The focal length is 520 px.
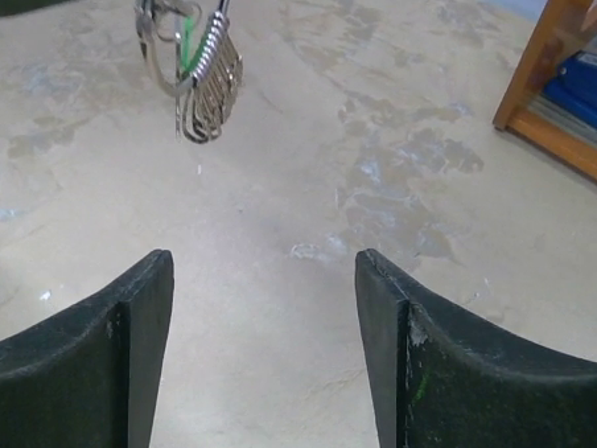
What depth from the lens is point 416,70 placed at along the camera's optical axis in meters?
0.47

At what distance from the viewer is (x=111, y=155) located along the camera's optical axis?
43.2 cm

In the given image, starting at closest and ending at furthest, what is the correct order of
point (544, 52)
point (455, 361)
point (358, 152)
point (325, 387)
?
point (455, 361)
point (325, 387)
point (544, 52)
point (358, 152)

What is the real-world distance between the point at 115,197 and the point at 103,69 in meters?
0.15

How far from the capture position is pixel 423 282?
37.4cm

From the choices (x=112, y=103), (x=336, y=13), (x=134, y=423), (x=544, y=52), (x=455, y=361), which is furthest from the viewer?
(x=336, y=13)

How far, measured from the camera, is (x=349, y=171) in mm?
421

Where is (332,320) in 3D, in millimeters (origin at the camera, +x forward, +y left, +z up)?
(362, -23, -66)

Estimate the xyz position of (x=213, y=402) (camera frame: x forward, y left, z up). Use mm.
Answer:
(335, 55, -115)

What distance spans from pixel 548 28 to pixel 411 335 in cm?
31.7

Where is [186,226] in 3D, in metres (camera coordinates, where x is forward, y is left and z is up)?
(0.398, 0.087, -0.002)

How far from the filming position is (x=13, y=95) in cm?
46.7

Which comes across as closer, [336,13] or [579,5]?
[579,5]

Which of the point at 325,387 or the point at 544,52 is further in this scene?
the point at 544,52

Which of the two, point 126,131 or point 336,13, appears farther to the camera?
point 336,13

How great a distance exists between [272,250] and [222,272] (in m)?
0.04

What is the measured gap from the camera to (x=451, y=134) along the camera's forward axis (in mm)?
438

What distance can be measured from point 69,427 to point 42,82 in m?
0.48

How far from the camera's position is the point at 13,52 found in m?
0.50

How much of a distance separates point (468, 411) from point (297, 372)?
0.938 ft

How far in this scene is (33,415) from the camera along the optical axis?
6.0cm

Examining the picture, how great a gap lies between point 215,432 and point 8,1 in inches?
10.71

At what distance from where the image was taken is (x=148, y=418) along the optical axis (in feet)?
0.39
